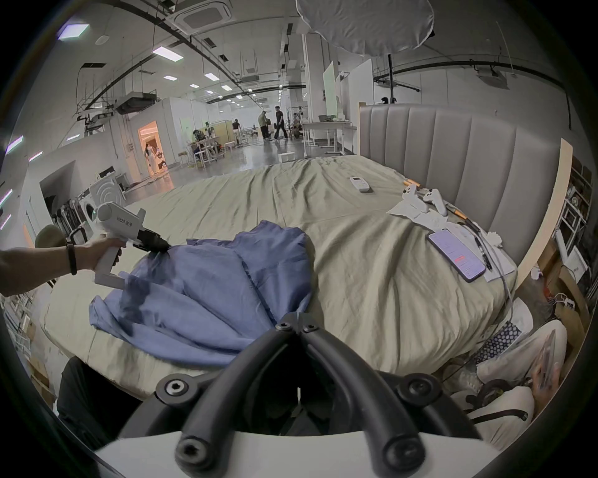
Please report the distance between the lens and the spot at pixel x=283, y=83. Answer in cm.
541 centimeters
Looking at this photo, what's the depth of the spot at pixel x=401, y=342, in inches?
8 inches
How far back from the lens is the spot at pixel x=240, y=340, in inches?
8 inches
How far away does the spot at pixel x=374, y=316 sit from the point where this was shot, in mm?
236 millimeters
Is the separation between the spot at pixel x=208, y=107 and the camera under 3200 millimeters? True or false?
False
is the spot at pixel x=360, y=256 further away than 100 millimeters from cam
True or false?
True
